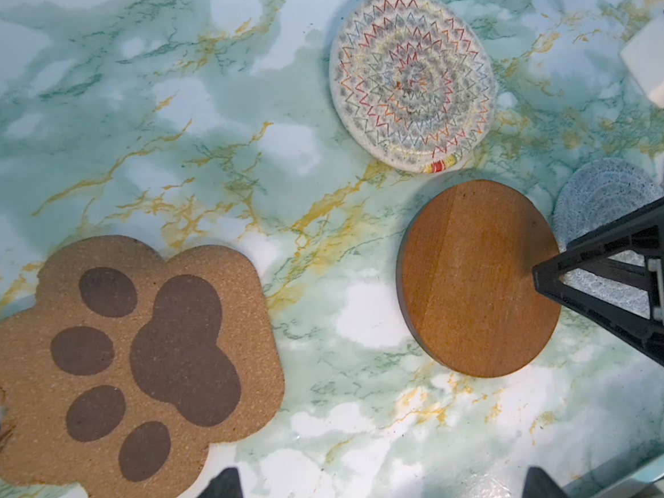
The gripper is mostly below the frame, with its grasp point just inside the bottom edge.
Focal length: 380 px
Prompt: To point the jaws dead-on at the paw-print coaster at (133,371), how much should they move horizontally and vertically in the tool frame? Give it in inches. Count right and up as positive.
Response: [-4.5, -1.3]

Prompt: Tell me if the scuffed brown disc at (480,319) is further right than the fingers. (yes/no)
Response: Yes.

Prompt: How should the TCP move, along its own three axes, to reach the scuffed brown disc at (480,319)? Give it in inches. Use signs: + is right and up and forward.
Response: [2.4, -1.5, 5.0]

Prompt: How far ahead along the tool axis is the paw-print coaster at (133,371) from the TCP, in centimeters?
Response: 7.8

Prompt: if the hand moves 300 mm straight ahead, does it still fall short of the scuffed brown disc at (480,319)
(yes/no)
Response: No.

